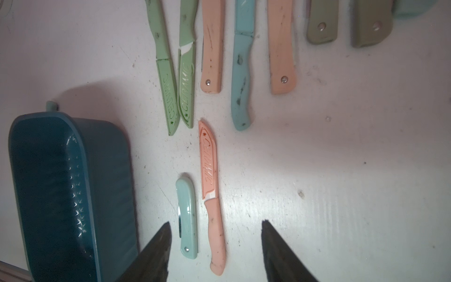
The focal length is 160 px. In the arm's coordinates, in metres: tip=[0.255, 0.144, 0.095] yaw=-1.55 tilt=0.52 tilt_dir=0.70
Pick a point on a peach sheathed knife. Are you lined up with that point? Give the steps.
Peach sheathed knife: at (208, 165)
Spot straight below the gripper: (246, 184)
Offset right in the image ≈ -0.044 m
Offset up in the image ≈ 0.017 m
Image right, in the arm's axes = (cos(yaw), sin(yaw)) = (cos(-1.55), sin(-1.55)) = (0.021, -1.000)
Image up, in the arm's axes = (-sin(yaw), cos(yaw)) = (1.000, 0.021)
Move = offset right × image right + offset up × image up = -0.044 × (0.021, -1.000) + 0.017 × (1.000, 0.021) = (0.016, 0.044) m
New position = tip + move = (0.255, 0.144) + (0.016, 0.044) = (0.271, 0.188) m
Distance to move = √(0.016² + 0.044²) = 0.047 m
Lined up (within 0.02 m)? 0.047 ≥ 0.02, so no
